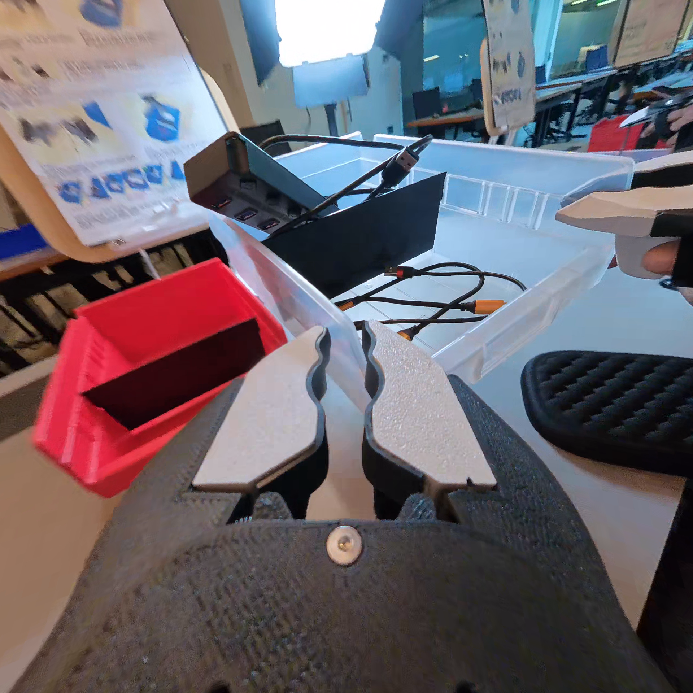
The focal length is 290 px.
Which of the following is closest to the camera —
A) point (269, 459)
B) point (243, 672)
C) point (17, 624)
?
point (243, 672)

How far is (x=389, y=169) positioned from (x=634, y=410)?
289 mm

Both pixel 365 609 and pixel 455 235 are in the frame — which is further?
pixel 455 235

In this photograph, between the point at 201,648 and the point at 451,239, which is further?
the point at 451,239

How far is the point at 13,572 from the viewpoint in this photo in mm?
252

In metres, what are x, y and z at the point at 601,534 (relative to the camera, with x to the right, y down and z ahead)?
(0.181, 0.133, 0.206)

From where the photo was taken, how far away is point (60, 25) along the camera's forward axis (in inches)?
15.82

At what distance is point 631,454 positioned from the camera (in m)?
0.231

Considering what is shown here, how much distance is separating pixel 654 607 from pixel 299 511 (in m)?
0.240

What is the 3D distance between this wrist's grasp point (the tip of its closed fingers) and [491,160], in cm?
20.4

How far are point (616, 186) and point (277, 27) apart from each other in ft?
2.230

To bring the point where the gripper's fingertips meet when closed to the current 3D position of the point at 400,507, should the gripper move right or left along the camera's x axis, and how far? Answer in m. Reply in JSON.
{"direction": "right", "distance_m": 0.045}

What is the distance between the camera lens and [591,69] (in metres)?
4.639

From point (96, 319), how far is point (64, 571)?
317mm

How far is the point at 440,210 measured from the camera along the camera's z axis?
29.3 centimetres

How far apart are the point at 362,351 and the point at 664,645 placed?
0.801 feet

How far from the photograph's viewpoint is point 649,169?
175 mm

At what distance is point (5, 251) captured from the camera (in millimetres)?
1300

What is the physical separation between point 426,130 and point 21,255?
11.530 ft

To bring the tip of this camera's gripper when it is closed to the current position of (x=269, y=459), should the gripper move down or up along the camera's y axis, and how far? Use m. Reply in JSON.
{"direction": "down", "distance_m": 0.035}

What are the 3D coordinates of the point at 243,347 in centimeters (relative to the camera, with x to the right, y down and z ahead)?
(-13.3, 0.1, 37.5)

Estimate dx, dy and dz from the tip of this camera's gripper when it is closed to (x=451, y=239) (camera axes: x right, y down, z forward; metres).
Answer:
(0.106, -0.099, 0.148)

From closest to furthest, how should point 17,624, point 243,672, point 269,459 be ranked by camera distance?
1. point 243,672
2. point 269,459
3. point 17,624

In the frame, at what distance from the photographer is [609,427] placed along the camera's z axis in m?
0.244

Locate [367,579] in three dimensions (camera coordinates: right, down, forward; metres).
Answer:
(0.003, 0.037, 0.046)

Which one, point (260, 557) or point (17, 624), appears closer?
point (260, 557)

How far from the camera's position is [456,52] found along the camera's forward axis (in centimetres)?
479.4
